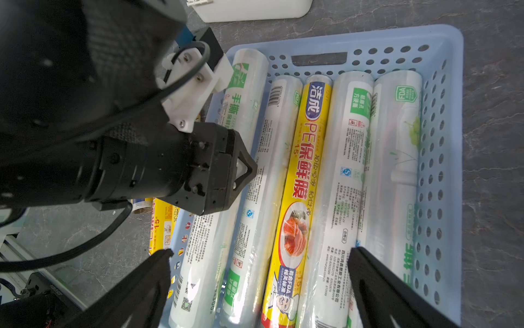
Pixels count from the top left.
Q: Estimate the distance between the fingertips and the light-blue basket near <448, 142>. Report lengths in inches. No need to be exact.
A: 7in
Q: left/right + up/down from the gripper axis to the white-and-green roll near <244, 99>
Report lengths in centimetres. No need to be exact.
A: 2cm left / 5cm up
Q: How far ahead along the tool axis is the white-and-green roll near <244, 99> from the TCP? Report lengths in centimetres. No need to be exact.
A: 18cm
